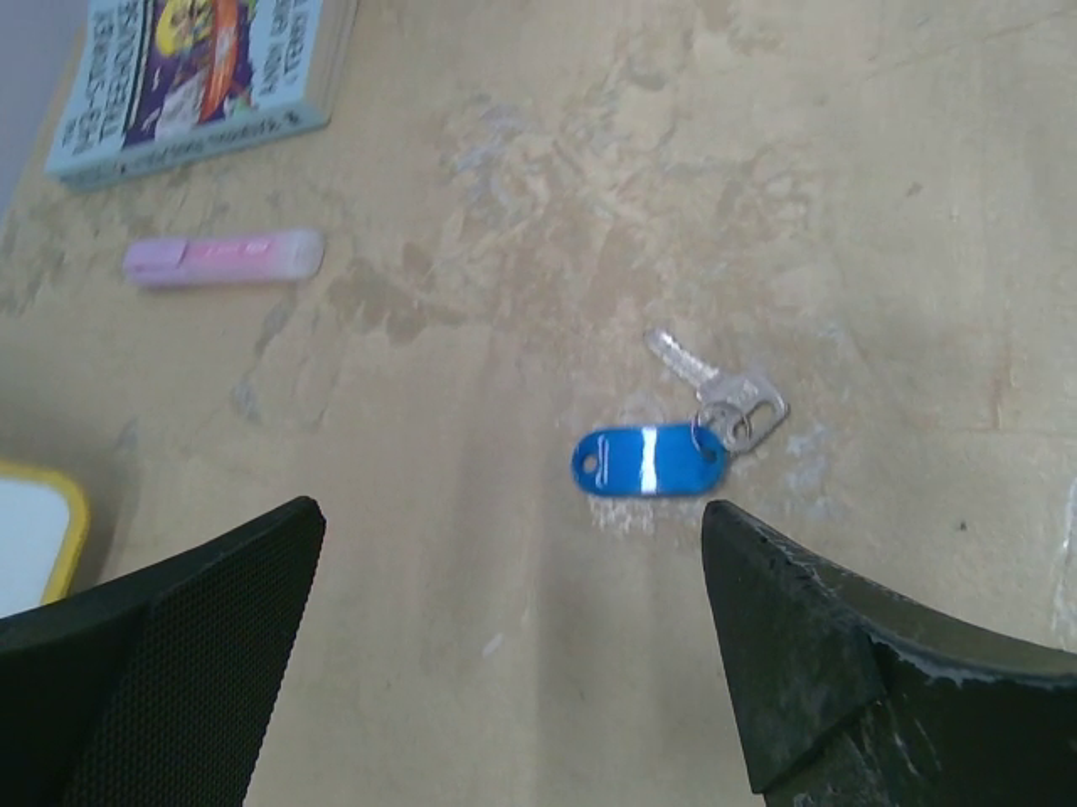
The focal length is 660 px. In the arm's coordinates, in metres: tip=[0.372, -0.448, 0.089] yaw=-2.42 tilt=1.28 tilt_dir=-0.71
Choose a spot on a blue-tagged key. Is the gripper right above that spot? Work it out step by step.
Blue-tagged key: at (648, 463)
Going straight down, the gripper lands at: (603, 567)
Error right in the image ≈ 0.017 m
Error up in the image ≈ 0.030 m
Image right, in the arm's axes = (cos(yaw), sin(yaw)) = (cos(-2.42), sin(-2.42)) = (-0.751, -0.661)
Image up, in the arm's axes = (-sin(yaw), cos(yaw)) = (0.661, -0.751)
Move = error right · image right + error up · image up = 0.017 · (-0.751, -0.661) + 0.030 · (0.661, -0.751) = (0.007, -0.034) m
Target = tip + move = (0.372, -0.448) + (0.007, -0.034) = (0.379, -0.482) m
Distance to move = √(0.007² + (-0.034)²) = 0.035 m
Lined up (within 0.02 m)? 0.035 ≥ 0.02, so no
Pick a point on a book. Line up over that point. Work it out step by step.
Book: at (194, 76)
Going straight down, the gripper lands at: (603, 567)
Error right in the image ≈ -0.214 m
Error up in the image ≈ 0.276 m
Image right, in the arm's axes = (cos(yaw), sin(yaw)) = (cos(-2.42), sin(-2.42)) = (-0.751, -0.661)
Image up, in the arm's axes = (-sin(yaw), cos(yaw)) = (0.661, -0.751)
Move = error right · image right + error up · image up = -0.214 · (-0.751, -0.661) + 0.276 · (0.661, -0.751) = (0.343, -0.066) m
Target = tip + move = (0.372, -0.448) + (0.343, -0.066) = (0.715, -0.514) m
Distance to move = √(0.343² + (-0.066)²) = 0.349 m
Already lined up (within 0.02 m)? 0.349 ≥ 0.02, so no
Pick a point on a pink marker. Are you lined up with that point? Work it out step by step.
Pink marker: at (222, 258)
Going straight down, the gripper lands at: (603, 567)
Error right in the image ≈ -0.170 m
Error up in the image ≈ 0.149 m
Image right, in the arm's axes = (cos(yaw), sin(yaw)) = (cos(-2.42), sin(-2.42)) = (-0.751, -0.661)
Image up, in the arm's axes = (-sin(yaw), cos(yaw)) = (0.661, -0.751)
Move = error right · image right + error up · image up = -0.170 · (-0.751, -0.661) + 0.149 · (0.661, -0.751) = (0.226, 0.000) m
Target = tip + move = (0.372, -0.448) + (0.226, 0.000) = (0.598, -0.448) m
Distance to move = √(0.226² + 0.000²) = 0.226 m
Lined up (within 0.02 m)? 0.226 ≥ 0.02, so no
